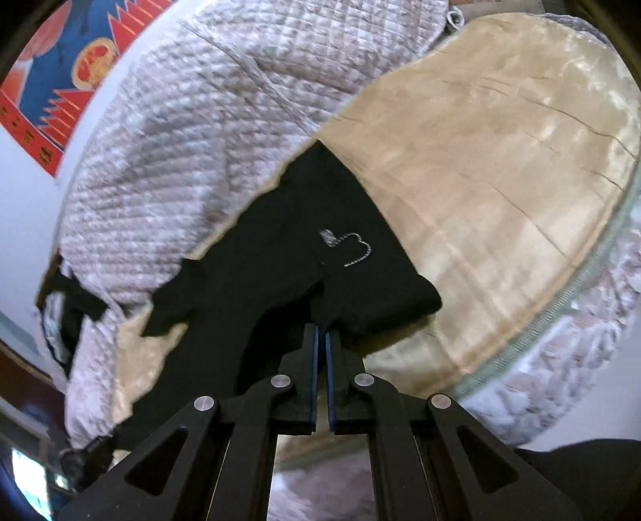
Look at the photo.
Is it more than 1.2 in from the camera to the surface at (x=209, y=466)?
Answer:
Yes
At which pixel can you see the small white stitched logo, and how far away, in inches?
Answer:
(x=349, y=249), 8 in
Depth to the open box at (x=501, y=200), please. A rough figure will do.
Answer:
Not in view
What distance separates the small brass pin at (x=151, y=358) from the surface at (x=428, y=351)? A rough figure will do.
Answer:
No small brass pin visible
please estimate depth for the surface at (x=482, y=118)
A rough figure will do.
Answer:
About 7 in
